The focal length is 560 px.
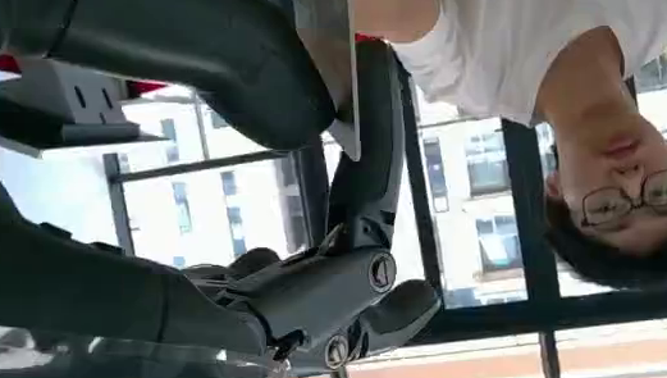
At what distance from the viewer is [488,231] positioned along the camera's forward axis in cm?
306.4

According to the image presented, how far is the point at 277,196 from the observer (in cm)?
354.5

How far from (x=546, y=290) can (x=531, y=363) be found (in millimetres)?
396

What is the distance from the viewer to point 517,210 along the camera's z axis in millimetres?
3017

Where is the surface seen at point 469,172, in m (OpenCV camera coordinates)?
(0.764, -0.096, 3.110)

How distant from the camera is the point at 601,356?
9.694ft

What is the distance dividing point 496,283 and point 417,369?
2.129 ft

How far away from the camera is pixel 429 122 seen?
315.5cm

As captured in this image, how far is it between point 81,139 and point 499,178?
240.6 centimetres

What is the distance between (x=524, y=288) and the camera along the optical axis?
3028mm

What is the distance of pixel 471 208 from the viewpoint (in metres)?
3.098

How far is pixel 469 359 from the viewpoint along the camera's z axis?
10.074ft

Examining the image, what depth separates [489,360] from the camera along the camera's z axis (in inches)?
119.87

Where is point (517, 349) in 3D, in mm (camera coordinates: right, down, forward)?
(990, 856, 3006)

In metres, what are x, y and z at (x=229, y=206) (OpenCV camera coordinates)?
(-0.672, 0.112, 3.628)

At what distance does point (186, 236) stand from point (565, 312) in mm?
2334

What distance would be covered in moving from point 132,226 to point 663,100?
3.314 m
